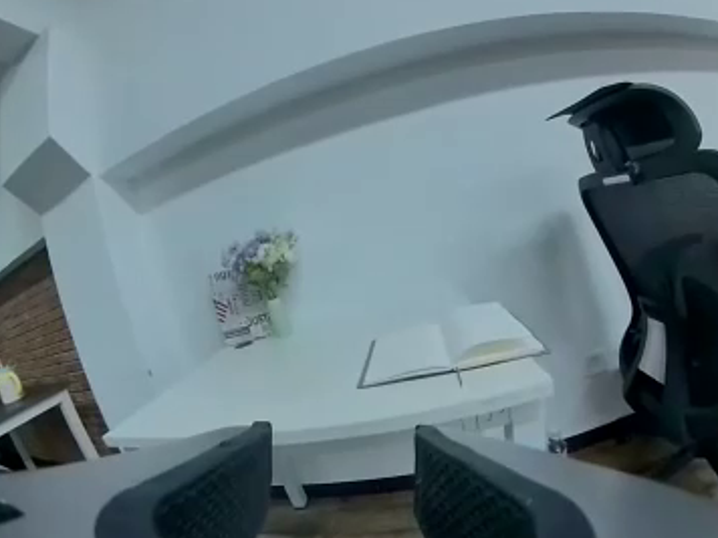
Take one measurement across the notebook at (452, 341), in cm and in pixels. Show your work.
True span ≈ 28.8 cm
Edges: (366, 360), (522, 326)
Span in pixels = sqrt((522 - 366)^2 + (360 - 326)^2) = 160 px
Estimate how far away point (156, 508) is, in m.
0.052
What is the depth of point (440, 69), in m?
0.818
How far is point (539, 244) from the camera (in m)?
0.842
